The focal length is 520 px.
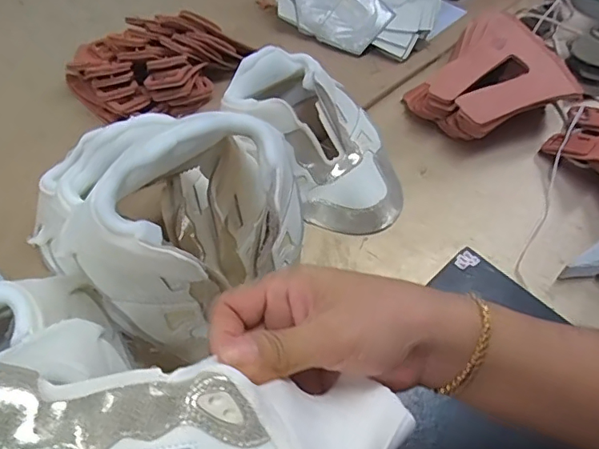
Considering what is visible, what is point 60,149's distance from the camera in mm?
575

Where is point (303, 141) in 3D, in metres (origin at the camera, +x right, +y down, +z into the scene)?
(0.004, -0.085, 0.532)

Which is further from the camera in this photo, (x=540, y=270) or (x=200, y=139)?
(x=540, y=270)

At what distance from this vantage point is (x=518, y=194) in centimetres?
57.5

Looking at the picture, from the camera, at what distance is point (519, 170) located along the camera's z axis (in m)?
0.60

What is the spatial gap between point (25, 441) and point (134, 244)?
14.1 cm

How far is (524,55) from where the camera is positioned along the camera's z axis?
61.5 cm

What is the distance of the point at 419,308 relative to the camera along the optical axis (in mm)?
249

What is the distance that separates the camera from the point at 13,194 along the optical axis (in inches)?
21.23

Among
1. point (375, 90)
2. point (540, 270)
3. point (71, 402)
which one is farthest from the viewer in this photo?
point (375, 90)

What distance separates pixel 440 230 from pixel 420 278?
0.207 feet

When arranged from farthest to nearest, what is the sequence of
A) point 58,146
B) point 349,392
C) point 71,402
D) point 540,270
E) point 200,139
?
point 58,146 → point 540,270 → point 200,139 → point 349,392 → point 71,402

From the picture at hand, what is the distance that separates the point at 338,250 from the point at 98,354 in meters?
0.27

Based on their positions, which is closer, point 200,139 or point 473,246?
point 200,139

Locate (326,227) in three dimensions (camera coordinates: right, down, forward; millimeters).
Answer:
(28, 3, 538)

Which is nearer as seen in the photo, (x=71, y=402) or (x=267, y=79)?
(x=71, y=402)

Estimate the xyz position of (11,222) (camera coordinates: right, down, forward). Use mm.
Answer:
(-286, -2, 521)

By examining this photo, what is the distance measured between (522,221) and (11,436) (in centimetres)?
50.3

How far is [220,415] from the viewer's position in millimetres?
202

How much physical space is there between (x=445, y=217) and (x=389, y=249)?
0.08 meters

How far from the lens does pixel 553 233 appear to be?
549 millimetres

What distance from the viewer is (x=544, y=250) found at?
53.6cm

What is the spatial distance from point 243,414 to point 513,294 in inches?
13.84
